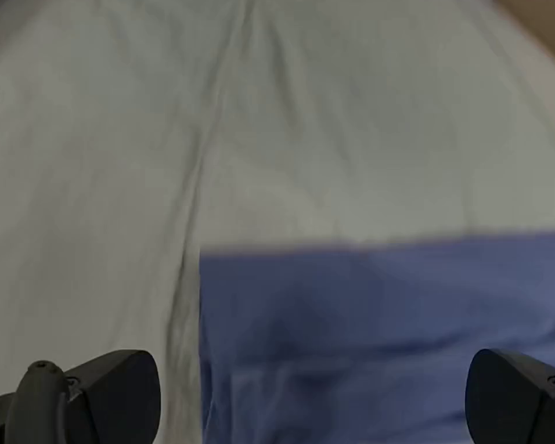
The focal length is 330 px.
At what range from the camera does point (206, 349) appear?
0.189m

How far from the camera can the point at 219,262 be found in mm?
219

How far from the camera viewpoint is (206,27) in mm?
372

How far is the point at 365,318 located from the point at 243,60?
0.294 m

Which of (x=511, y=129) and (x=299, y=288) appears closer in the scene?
(x=299, y=288)

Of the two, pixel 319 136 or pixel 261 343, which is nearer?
pixel 261 343

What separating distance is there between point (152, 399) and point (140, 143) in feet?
0.733

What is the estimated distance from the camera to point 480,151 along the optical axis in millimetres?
318

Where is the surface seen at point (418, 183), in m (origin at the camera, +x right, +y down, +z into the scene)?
(0.127, -0.034, 0.278)

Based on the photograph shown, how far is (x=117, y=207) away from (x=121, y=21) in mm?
311

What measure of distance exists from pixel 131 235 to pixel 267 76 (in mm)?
215

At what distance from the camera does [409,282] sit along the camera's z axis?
0.741 ft

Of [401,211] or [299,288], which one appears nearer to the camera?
[299,288]

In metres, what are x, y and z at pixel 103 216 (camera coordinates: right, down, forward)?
(-0.130, -0.003, 0.225)

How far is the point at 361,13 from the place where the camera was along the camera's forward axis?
1.526ft

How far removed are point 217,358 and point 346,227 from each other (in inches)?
5.16

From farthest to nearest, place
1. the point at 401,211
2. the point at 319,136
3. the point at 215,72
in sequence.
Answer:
the point at 215,72, the point at 319,136, the point at 401,211

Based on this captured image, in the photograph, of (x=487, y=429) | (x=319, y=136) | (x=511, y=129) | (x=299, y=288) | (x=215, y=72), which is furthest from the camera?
(x=511, y=129)

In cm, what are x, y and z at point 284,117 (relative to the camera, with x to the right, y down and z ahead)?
(0.6, -9.7, 29.7)

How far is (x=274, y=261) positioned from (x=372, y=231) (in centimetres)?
8.0

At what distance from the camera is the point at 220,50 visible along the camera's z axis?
34.6 cm

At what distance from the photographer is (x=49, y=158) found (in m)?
0.245

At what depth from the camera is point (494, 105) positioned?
382 mm
